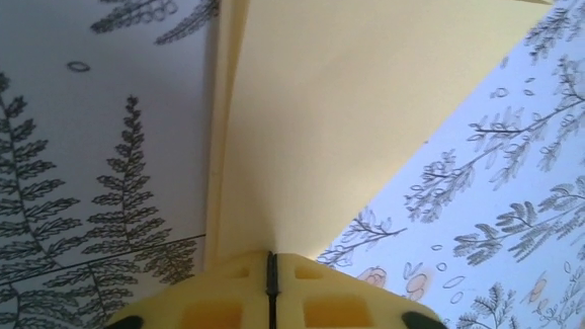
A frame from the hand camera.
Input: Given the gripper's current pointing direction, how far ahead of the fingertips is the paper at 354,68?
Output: 1.7 cm
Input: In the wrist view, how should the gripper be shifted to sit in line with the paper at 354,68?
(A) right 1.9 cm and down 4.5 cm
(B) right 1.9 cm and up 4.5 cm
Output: B
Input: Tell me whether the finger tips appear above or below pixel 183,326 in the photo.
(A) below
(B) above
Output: B
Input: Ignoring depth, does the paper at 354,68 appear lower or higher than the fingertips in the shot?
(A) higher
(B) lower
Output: A
